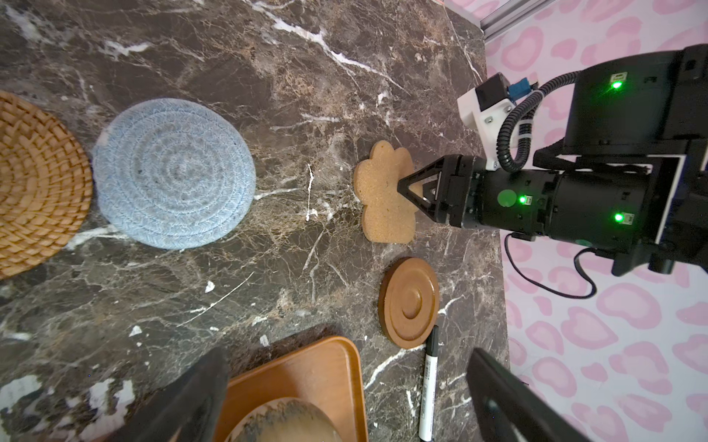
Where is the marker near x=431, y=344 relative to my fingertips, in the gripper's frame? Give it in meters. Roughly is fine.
Shift 0.12 meters right, 0.21 meters down and 0.17 meters forward.
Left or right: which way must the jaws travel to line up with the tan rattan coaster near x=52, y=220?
Looks like left.
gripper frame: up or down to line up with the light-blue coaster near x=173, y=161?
You'd move up.
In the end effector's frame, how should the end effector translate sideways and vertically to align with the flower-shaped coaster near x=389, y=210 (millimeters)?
Go 60 millimeters right and 43 millimeters down.
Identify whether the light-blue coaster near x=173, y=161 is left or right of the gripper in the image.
It's left for the light-blue coaster near x=173, y=161.
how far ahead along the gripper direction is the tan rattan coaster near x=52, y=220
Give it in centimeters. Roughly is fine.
Estimated 8 centimeters.
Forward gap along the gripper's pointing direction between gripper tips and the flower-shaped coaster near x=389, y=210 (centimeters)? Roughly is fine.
That'd be 22 centimeters.
